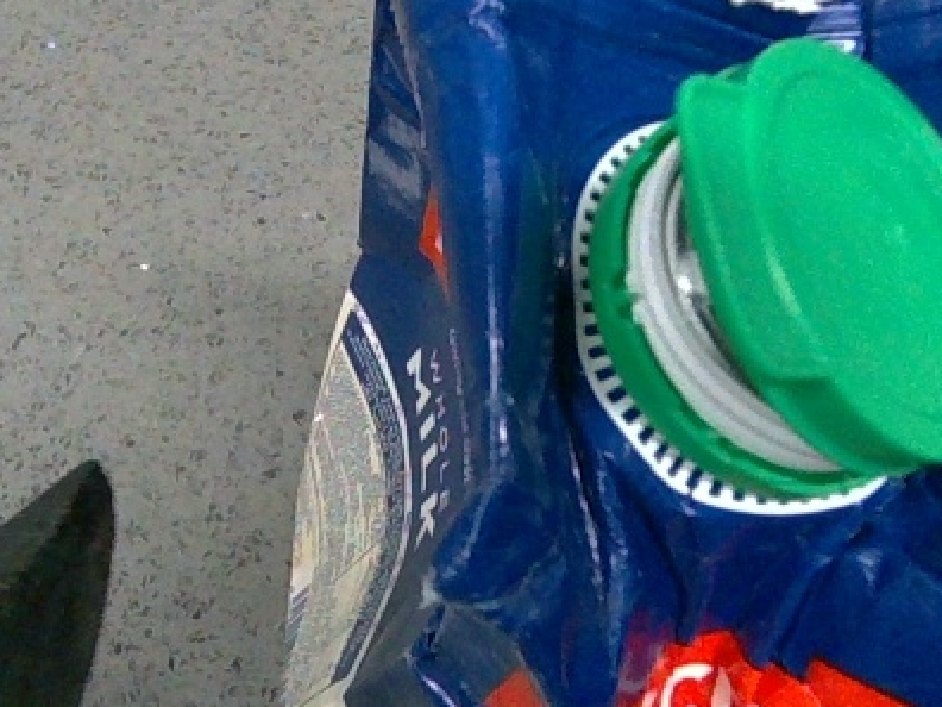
Where is the green cap left-right relative to the gripper fingers, and how far?
Answer: Right: 1.8 centimeters.
To center the carton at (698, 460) on the gripper's axis, what sideways and vertical motion is required?
Answer: Right: 1.1 centimeters, then up: 2.6 centimeters.
vertical distance from gripper axis to the green cap (gripper frame)?
Answer: Up: 4.0 centimeters.
